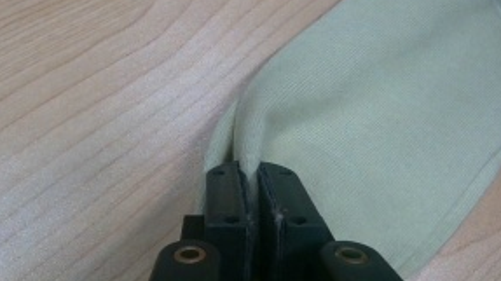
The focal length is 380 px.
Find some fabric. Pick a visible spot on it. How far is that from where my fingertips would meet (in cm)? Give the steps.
Where the fingertips would meet: at (245, 208), depth: about 11.4 cm
Fabric: at (391, 105), depth: about 12.4 cm
Ahead = object depth - fingertip depth = 12.4 - 11.4 = 1.0 cm
Right of the fingertips: about 4.9 cm
Down from the fingertips: about -3.3 cm
Straight-line distance = sqrt(ahead^2 + right^2 + down^2) = sqrt(1.0^2 + 4.9^2 + (-3.3)^2) = 6.0 cm
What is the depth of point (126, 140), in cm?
11.8
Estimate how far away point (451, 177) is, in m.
0.12
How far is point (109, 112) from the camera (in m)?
0.12
